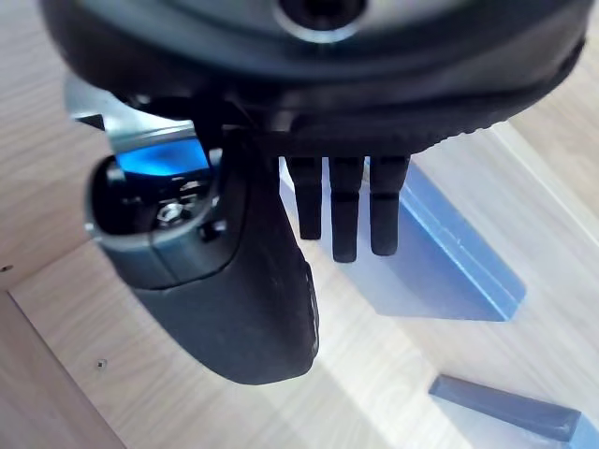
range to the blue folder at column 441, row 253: 21.4 centimeters
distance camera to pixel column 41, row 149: 25.3 centimeters
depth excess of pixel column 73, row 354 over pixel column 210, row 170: 31.0 centimeters
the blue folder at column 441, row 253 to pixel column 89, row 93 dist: 22.0 centimeters
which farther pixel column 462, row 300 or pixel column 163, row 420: pixel column 163, row 420
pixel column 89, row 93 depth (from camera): 4.9 centimeters
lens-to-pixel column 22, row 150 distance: 24.0 centimeters
